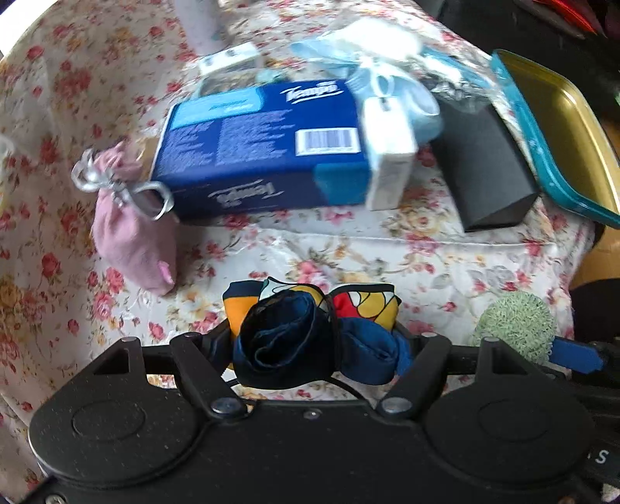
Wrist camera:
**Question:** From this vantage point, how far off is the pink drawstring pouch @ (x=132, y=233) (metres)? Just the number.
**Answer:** 0.157

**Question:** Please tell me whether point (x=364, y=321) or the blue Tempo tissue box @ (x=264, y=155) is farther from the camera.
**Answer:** blue Tempo tissue box @ (x=264, y=155)

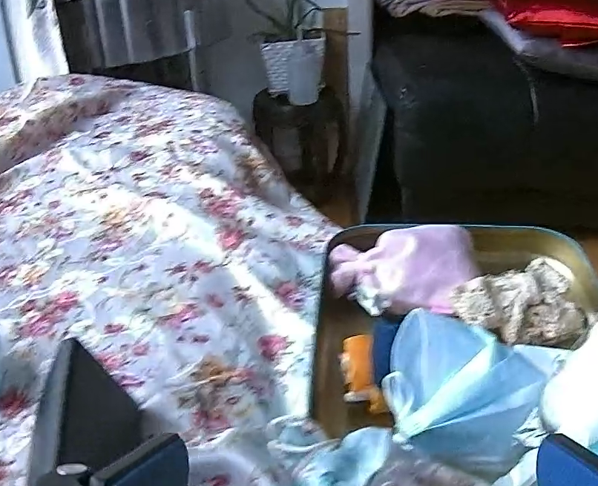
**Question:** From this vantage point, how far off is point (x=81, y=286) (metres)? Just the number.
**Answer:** 0.408

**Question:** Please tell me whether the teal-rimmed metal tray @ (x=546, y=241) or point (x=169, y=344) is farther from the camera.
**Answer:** teal-rimmed metal tray @ (x=546, y=241)

